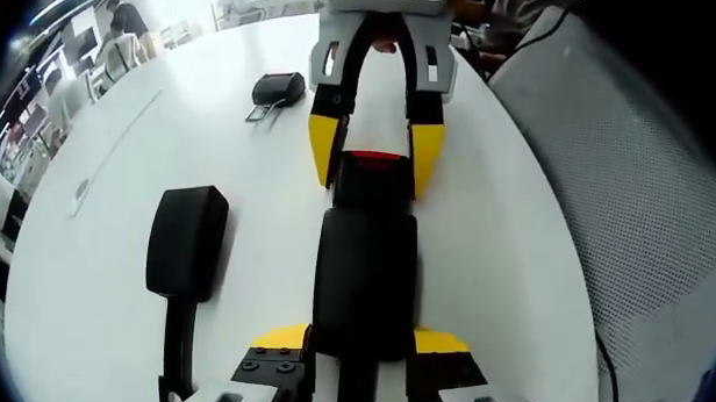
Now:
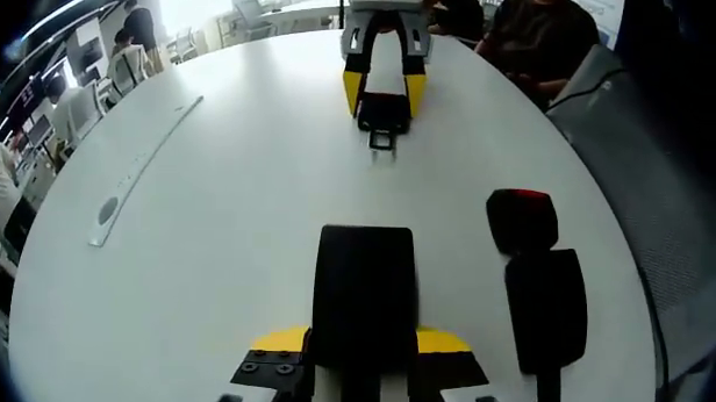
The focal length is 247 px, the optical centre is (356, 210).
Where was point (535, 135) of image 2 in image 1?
[462, 101]
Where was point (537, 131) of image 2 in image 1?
[468, 98]
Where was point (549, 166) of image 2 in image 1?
[466, 131]
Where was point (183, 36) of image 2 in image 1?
[177, 22]
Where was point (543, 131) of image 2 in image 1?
[477, 98]
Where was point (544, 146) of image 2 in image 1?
[470, 112]
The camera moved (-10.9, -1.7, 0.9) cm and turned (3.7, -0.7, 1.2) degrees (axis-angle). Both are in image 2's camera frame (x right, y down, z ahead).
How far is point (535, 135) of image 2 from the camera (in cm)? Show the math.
Match in image 1: (462, 101)
Lens distortion: too large to triangulate
Depth ≈ 25.2 cm
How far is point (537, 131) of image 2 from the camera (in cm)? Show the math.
Match in image 1: (468, 98)
Lens distortion: too large to triangulate
Depth ≈ 25.8 cm
